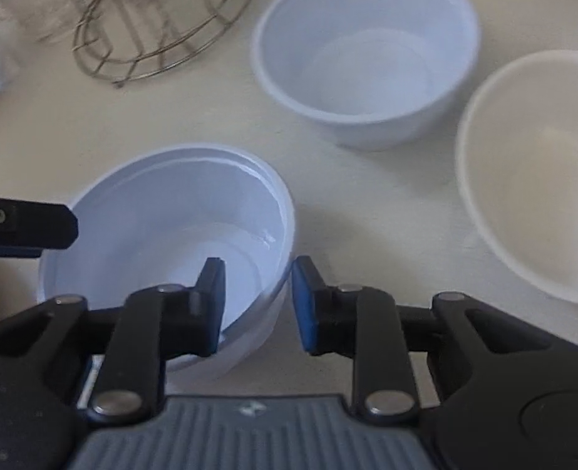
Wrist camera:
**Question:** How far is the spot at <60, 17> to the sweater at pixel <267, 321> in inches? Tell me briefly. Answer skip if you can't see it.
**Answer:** skip

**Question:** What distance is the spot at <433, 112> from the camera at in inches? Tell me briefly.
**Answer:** Approximately 8 inches.

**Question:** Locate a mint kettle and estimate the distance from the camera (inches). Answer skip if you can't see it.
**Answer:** skip

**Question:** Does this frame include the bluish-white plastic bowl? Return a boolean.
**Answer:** True

